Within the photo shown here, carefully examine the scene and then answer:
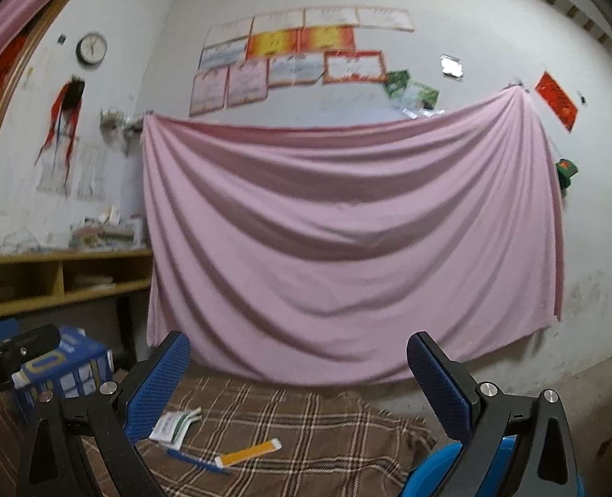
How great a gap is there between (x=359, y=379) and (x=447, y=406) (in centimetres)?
87.1

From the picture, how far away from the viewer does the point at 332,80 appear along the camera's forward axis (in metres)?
0.96

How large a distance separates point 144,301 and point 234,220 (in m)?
0.64

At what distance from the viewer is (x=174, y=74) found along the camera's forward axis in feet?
3.55

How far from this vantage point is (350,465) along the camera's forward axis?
188 mm

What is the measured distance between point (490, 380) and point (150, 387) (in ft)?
4.26

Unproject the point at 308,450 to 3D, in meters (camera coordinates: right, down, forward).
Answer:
(0.006, 0.215, 0.217)

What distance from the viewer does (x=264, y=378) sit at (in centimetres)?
85.4

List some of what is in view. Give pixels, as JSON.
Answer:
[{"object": "blue bucket", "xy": [434, 480]}]

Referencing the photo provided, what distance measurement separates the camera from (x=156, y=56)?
1.11m

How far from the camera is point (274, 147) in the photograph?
92.3cm

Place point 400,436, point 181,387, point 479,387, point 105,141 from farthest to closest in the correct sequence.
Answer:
point 105,141
point 181,387
point 400,436
point 479,387

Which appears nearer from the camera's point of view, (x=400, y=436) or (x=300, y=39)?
(x=400, y=436)

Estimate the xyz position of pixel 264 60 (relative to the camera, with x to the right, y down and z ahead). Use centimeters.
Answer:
(-18.9, -90.4, 100.2)

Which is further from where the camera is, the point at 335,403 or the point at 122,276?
the point at 122,276

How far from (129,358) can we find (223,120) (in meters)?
1.30

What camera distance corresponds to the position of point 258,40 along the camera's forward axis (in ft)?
3.31

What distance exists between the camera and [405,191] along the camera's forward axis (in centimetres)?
87.7
